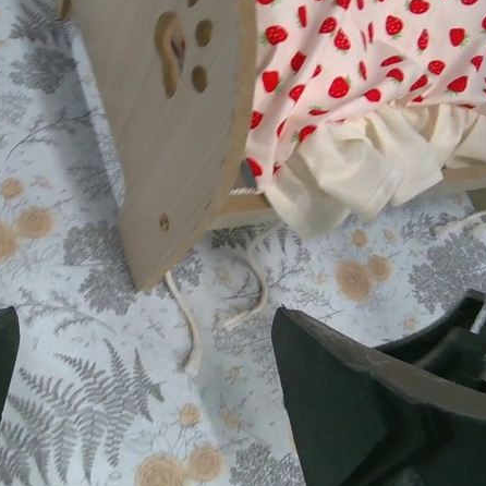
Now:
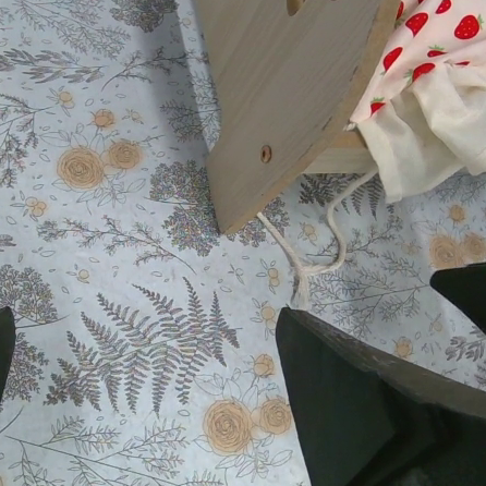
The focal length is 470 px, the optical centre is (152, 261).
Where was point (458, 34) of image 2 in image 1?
[332, 94]
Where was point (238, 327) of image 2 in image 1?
[161, 381]
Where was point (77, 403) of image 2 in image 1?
[8, 483]
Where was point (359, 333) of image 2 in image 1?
[277, 368]
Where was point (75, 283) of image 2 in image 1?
out of view
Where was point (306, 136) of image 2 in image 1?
[194, 213]
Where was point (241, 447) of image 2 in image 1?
out of view
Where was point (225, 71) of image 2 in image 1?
[122, 137]
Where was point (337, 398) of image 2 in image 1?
on the gripper
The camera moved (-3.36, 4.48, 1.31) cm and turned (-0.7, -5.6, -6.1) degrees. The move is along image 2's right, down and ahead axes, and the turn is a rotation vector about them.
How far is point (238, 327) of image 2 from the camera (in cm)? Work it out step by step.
Same point in image 1: (161, 381)
Lens distortion: small
Corrected for the turn = (161, 381) rotated by (0.7, 5.6, 6.1) degrees = (194, 378)
Shift in y = 378 − 327 = 51 px
Pixels from centre = 378 − 261 = 117 px
Depth = (focal length × move down − pixels from centre × move ahead) ÷ shift = (470 × 4.48 − 117 × 1.31) ÷ 51 = (2105.6 − 153.27) ÷ 51 = 1952.33 ÷ 51 = 38.3 cm
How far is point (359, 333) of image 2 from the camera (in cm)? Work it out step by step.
Same point in image 1: (277, 368)
Lens distortion: small
Corrected for the turn = (277, 368) rotated by (0.7, 5.6, 6.1) degrees = (315, 381)
Shift in y = 381 − 333 = 48 px
Pixels from centre = 381 − 261 = 120 px
Depth = (focal length × move down − pixels from centre × move ahead) ÷ shift = (470 × 4.48 − 120 × 1.31) ÷ 48 = (2105.6 − 157.2) ÷ 48 = 1948.4 ÷ 48 = 40.6 cm
